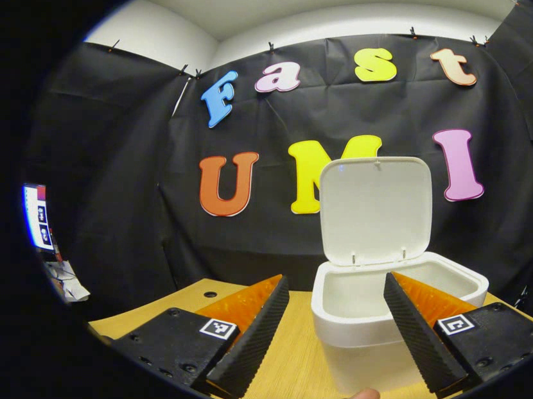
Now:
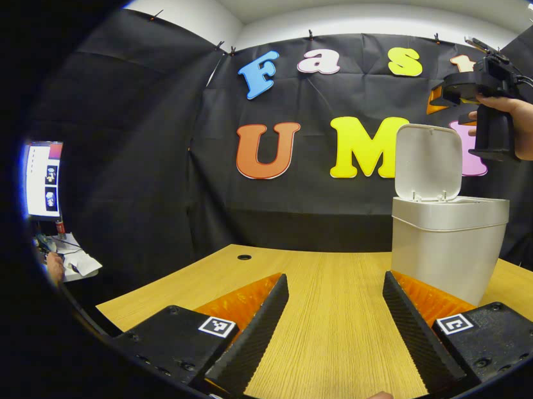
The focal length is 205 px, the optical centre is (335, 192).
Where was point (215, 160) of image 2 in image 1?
[181, 195]
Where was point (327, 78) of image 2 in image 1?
[286, 96]
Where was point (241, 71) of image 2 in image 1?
[203, 96]
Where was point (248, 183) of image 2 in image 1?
[212, 220]
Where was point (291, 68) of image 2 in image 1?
[250, 89]
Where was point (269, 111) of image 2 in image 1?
[229, 139]
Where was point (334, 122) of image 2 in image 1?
[292, 149]
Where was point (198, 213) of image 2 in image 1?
[173, 248]
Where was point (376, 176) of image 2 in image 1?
hidden
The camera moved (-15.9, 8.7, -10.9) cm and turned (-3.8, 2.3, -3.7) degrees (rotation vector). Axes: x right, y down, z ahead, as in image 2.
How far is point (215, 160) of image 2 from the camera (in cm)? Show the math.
In image 1: (181, 195)
Lens distortion: too large to triangulate
Depth ≈ 77.9 cm
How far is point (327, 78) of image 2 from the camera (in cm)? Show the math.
In image 1: (286, 96)
Lens distortion: too large to triangulate
Depth ≈ 79.9 cm
